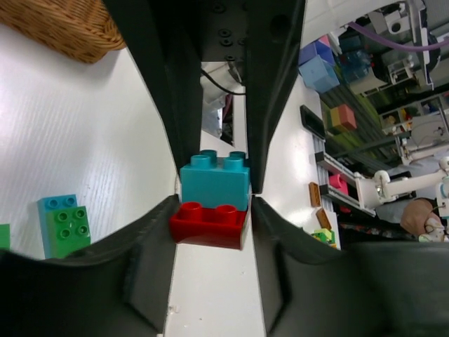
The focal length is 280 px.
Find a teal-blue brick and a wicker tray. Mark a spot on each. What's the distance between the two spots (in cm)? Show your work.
Teal-blue brick: pixel (214, 182), depth ≈ 12.9 cm
Wicker tray: pixel (78, 28), depth ≈ 29.8 cm
Offset across the image ≈ 22.3 cm
Depth offset = 29.8 - 12.9 = 16.9 cm
Straight-line distance = sqrt(offset across the image^2 + depth offset^2) = sqrt(22.3^2 + 16.9^2) = 28.0 cm
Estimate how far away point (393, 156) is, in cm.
295.8
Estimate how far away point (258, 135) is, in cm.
12.6
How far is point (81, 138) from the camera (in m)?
0.331
